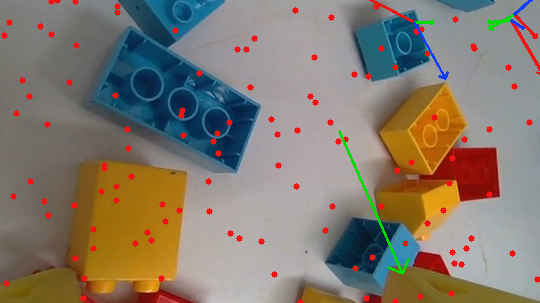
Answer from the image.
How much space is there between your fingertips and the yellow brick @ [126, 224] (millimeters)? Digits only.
58

